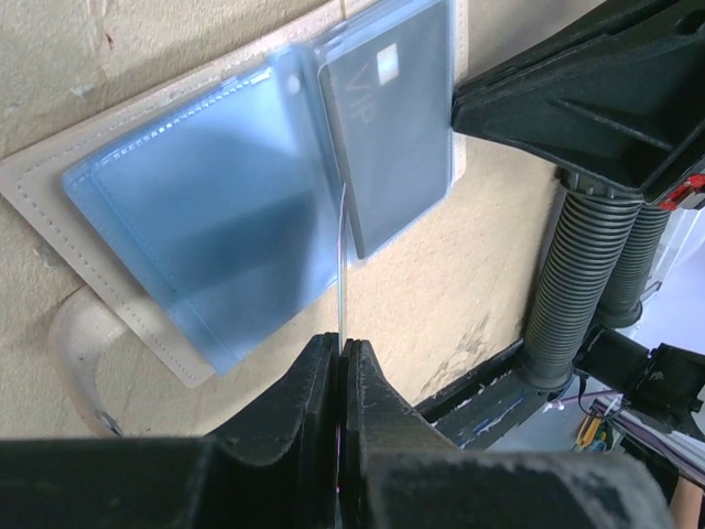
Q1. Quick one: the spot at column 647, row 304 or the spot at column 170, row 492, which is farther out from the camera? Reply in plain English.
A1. The spot at column 647, row 304 is deeper.

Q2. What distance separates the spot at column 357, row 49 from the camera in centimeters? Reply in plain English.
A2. About 14.4 centimeters from the camera.

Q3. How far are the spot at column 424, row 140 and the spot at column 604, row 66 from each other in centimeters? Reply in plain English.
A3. About 6.7 centimeters apart.

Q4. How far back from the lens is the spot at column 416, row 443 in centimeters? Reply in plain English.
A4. The depth is 7.1 centimeters.

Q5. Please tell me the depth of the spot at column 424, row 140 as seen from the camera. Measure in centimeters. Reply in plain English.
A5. Close to 18.7 centimeters.

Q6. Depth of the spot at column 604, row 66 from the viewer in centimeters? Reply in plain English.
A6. That's 15.8 centimeters.

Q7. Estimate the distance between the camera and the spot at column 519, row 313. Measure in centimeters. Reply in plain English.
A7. Around 39.7 centimeters.

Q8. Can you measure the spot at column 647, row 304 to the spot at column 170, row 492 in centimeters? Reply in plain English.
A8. I'd say 90.2 centimeters.

